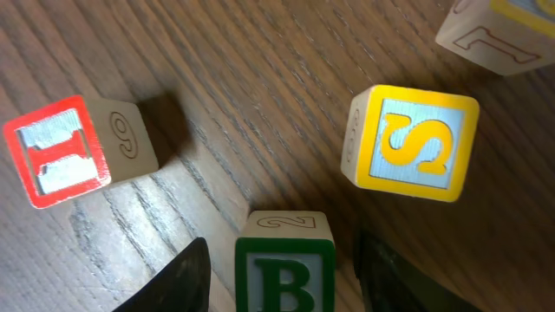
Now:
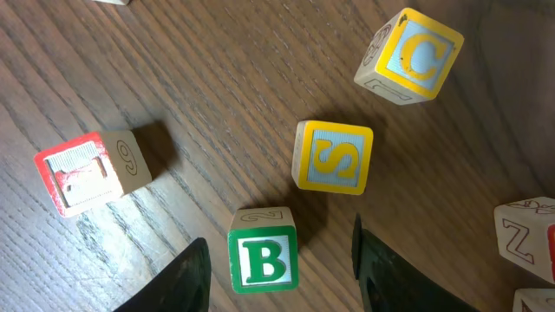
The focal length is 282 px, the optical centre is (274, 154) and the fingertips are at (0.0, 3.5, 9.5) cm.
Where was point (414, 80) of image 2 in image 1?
out of view
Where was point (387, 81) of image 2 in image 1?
[504, 27]
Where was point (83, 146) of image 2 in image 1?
[63, 115]
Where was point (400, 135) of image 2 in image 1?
[502, 120]
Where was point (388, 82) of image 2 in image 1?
[507, 28]
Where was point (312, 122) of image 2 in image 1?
[381, 88]
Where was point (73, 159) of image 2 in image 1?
[50, 132]
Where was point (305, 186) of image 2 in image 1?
[366, 184]
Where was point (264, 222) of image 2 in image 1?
[288, 230]
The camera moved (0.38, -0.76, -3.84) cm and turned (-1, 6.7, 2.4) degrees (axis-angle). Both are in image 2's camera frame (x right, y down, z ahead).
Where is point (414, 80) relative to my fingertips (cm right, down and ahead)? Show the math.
Same point in image 1: out of view, so can't triangulate
Estimated depth ≈ 11.8 cm
Right of the camera = (x - centre x) * depth / focal length = (414 - 274) * 11.8 / 282 = 5.9 cm
Down from the camera = (y - centre y) * depth / focal length = (80 - 154) * 11.8 / 282 = -3.1 cm
Offset = (right, down, depth) - fingertips = (5.9, -3.1, 11.8) - (0.0, 3.5, 9.5) = (5.9, -6.6, 2.3) cm
Between the fingers? no
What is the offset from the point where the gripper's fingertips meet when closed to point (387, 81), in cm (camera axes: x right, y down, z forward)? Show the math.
Same point in image 1: (504, 27)
Lens distortion: small
With the camera's turn undone = (504, 27) rotated by (1, -6.7, -2.4) degrees = (450, 23)
Shift in x = 450 - 387 = 63 px
Pixels from centre = 450 - 274 = 176 px
Depth = (focal length * move right - pixels from centre * move ahead) / shift = (282 * 0.38 - 176 * (-3.84)) / 63 = (107.16 - (-675.84)) / 63 = 783 / 63 = 12.4 cm
Right of the camera = (x - centre x) * depth / focal length = (387 - 274) * 12.4 / 282 = 5.0 cm
Down from the camera = (y - centre y) * depth / focal length = (81 - 154) * 12.4 / 282 = -3.2 cm
Offset = (right, down, depth) - fingertips = (5.0, -3.2, 12.4) - (0.0, 3.5, 9.5) = (5.0, -6.7, 2.9) cm
Between the fingers? no
